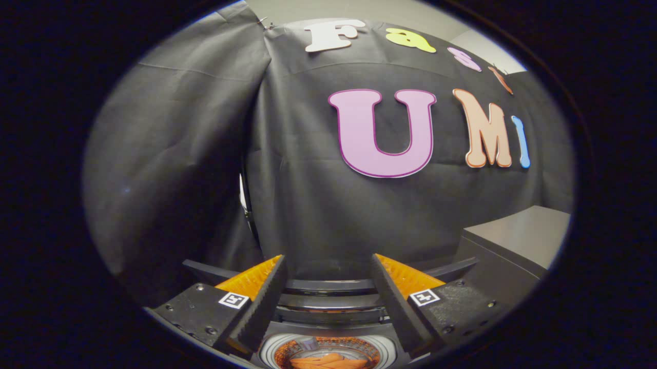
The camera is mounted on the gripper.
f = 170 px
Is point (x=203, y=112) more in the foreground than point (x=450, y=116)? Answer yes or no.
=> Yes
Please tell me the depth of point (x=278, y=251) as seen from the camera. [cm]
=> 41.6
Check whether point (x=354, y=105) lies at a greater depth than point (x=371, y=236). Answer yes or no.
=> No
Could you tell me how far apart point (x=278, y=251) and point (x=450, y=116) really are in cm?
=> 67.4
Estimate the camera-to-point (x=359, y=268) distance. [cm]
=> 50.1
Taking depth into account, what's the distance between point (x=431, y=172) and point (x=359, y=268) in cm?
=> 41.5
